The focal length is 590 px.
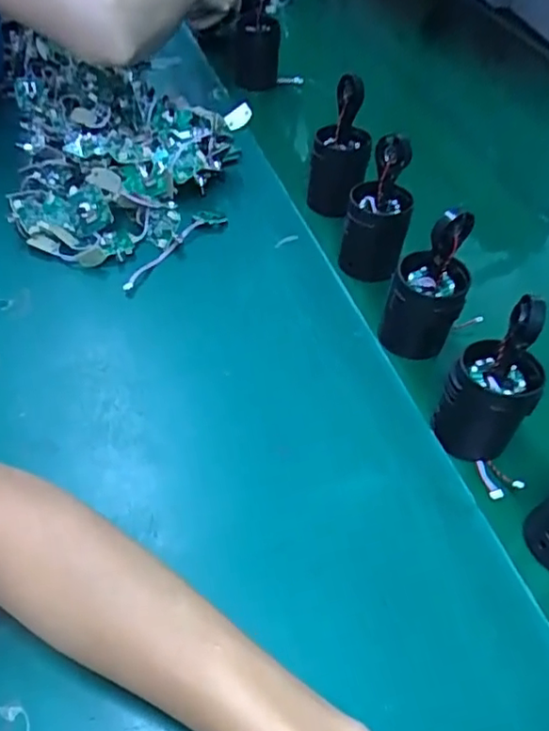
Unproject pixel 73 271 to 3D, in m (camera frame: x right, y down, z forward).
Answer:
(-0.181, -0.080, 0.531)

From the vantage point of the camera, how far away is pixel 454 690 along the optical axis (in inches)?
12.06

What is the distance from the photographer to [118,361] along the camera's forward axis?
456mm

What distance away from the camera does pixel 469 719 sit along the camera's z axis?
0.964 feet

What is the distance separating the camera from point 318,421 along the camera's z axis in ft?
1.426

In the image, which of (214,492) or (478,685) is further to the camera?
(214,492)

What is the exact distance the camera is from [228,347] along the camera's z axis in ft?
1.572

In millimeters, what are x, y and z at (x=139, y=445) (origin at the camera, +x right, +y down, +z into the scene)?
(-96, 58, 407)

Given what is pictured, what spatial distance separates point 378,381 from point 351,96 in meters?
0.277

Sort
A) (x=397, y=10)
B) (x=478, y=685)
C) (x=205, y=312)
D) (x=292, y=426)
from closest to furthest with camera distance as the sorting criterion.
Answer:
(x=478, y=685) → (x=292, y=426) → (x=205, y=312) → (x=397, y=10)

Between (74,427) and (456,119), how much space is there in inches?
39.70

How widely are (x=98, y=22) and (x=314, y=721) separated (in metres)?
0.646

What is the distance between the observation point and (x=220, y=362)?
46.8 centimetres

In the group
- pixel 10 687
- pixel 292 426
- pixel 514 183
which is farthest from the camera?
pixel 514 183

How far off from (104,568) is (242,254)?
1.195 feet

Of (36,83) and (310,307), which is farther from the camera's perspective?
(36,83)

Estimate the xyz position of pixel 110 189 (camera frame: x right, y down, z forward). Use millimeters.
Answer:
(-148, -151, 543)

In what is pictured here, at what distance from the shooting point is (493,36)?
3.617 ft

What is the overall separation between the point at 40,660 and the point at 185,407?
200mm

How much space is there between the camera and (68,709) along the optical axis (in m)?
0.277

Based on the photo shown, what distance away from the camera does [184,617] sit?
10.53 inches

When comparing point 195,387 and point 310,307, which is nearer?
point 195,387

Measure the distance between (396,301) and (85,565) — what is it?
307 mm
